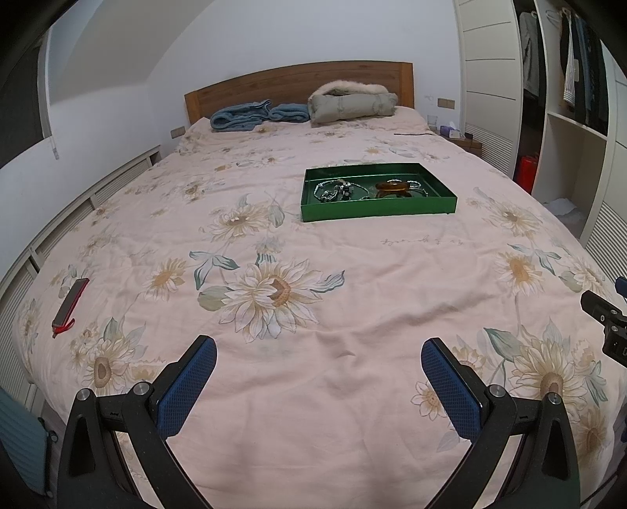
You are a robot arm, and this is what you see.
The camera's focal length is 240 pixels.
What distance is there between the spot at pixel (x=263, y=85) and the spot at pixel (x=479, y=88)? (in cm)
approximately 169 centimetres

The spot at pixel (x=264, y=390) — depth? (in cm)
approximately 21 centimetres

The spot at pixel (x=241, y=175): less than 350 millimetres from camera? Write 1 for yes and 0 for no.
0

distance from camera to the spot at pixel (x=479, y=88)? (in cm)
approximately 115 centimetres

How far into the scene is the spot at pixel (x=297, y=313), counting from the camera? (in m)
approximately 0.27 metres

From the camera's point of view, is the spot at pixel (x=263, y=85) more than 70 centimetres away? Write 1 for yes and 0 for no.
1

